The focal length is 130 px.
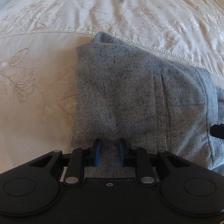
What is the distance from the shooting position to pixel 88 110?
0.157 meters

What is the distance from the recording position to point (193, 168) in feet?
0.205

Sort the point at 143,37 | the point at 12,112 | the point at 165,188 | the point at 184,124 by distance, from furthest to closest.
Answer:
the point at 143,37 → the point at 12,112 → the point at 184,124 → the point at 165,188

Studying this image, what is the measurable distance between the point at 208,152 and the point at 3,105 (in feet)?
1.163

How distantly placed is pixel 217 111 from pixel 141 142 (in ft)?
0.473

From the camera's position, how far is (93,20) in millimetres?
224

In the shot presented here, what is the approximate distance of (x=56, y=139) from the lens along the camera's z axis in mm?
169

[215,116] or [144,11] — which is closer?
[215,116]

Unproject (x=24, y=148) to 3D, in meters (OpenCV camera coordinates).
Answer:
(-0.138, 0.058, 0.164)

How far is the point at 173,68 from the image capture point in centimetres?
16.0

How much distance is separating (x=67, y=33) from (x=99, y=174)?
0.828 feet

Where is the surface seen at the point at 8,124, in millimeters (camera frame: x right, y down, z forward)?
(-182, 22, 172)

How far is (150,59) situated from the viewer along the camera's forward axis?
16.1 centimetres

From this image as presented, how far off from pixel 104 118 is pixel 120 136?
30mm

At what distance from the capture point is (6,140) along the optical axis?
16.6 cm

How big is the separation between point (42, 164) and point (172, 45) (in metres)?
0.281

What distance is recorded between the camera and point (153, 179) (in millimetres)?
60

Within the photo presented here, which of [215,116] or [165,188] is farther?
[215,116]

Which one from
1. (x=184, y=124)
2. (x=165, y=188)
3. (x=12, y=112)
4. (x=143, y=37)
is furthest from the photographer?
(x=143, y=37)

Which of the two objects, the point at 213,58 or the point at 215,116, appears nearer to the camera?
the point at 215,116

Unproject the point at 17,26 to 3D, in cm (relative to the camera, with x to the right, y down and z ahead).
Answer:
(-25.9, -23.7, 22.5)

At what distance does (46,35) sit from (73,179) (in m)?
0.277

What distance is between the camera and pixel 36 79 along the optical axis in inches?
7.51
